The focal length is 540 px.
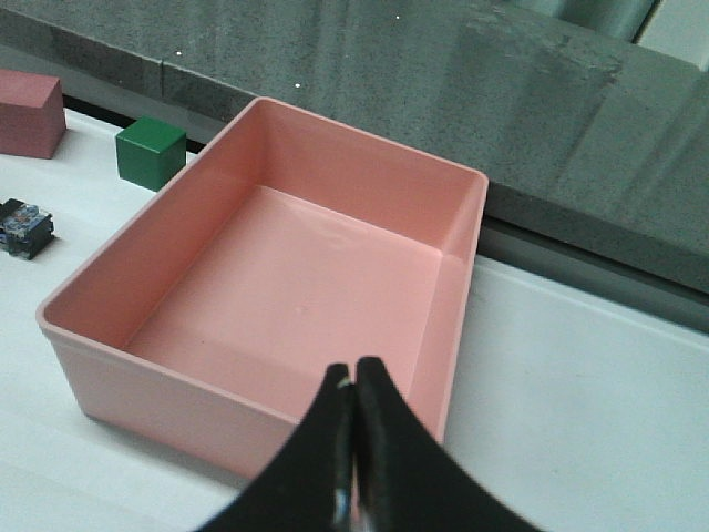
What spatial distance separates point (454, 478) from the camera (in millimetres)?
72

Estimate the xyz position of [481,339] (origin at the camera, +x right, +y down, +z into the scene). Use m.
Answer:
(0.120, 0.080, 0.503)

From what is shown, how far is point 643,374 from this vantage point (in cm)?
51.8

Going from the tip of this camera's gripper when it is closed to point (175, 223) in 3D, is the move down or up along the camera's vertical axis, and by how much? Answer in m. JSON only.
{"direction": "up", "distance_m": 0.055}

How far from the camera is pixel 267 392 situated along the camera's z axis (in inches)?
16.10

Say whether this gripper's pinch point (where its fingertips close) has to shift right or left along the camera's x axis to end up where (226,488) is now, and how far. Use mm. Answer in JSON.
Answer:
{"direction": "left", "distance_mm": 84}

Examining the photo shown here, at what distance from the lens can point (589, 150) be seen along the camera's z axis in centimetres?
62.9

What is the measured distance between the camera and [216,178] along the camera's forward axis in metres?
0.481

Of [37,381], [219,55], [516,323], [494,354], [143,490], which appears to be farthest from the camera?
[219,55]

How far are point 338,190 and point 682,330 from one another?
390 millimetres

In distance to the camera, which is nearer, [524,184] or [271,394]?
[271,394]

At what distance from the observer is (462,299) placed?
394mm

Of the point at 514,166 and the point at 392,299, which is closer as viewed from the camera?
the point at 392,299

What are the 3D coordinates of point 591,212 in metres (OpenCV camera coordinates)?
(0.232, -0.040, 0.531)

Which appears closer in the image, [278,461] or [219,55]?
[278,461]

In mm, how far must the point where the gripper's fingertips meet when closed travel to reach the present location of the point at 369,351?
347

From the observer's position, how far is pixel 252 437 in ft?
1.042

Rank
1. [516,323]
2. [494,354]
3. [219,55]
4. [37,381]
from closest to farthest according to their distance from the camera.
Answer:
[37,381]
[494,354]
[516,323]
[219,55]

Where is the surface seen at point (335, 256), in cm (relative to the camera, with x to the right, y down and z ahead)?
(-1.6, 0.3, 53.4)

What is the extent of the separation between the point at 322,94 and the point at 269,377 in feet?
1.026

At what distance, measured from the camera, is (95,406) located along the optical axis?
355 mm

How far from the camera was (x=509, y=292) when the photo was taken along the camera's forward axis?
560mm

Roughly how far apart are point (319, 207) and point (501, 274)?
205mm

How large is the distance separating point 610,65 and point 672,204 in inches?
15.06

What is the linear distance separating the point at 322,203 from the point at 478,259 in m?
0.177

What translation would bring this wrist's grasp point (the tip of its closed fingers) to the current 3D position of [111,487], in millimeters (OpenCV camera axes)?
(-152, 114, 227)

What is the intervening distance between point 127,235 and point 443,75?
47.1cm
